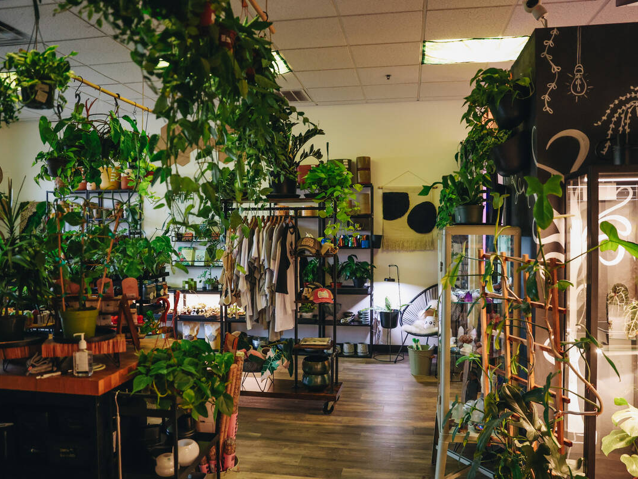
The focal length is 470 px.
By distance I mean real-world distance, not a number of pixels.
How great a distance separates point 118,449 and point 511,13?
3858mm

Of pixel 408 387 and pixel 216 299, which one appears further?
pixel 216 299

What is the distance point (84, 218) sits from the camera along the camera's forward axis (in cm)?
220

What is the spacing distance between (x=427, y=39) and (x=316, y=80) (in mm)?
1486

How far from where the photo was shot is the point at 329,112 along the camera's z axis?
6294 mm

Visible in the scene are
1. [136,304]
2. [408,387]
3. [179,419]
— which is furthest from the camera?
[408,387]

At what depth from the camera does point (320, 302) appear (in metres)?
4.16

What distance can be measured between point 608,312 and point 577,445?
2.48 feet

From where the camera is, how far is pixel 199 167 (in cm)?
126

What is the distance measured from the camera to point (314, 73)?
196 inches

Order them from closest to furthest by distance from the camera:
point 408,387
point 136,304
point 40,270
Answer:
point 40,270, point 136,304, point 408,387

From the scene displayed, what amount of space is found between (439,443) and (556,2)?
10.2ft

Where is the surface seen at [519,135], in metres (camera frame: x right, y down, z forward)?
(1.12, -0.58, 2.65)

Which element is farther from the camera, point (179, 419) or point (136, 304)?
point (136, 304)

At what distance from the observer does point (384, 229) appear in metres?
6.21

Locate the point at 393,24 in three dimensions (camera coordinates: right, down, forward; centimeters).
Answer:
(59, -172, 375)

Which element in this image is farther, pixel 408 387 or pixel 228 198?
pixel 408 387

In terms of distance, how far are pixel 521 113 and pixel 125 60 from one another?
3.68 meters

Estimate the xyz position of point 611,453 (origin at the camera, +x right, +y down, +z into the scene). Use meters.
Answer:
(1.50, 1.10, 2.44)

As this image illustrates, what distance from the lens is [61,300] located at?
2.16m

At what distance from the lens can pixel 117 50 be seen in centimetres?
421

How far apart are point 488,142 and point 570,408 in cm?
154

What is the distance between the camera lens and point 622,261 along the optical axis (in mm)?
2397
